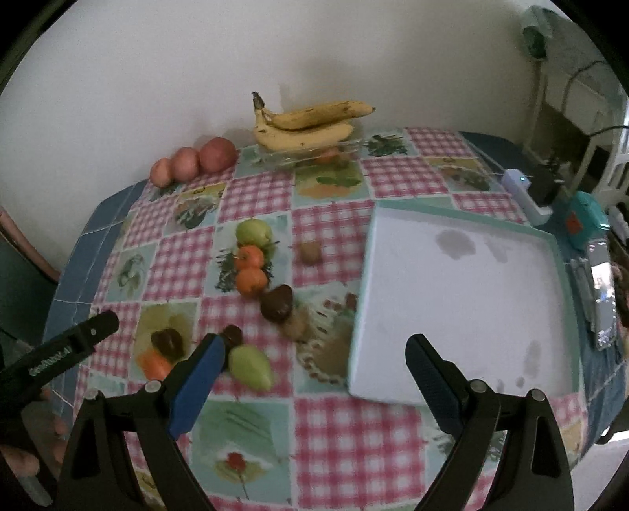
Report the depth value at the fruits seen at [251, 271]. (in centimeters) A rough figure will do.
Close to 27 cm.
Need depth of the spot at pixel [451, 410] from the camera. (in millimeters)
Estimated at 61 mm.
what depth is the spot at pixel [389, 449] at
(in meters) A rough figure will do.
It's 0.17 m away.
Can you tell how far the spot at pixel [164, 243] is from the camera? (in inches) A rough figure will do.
The depth is 14 in.
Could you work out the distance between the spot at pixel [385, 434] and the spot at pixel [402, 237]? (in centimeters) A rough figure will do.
approx 23 cm
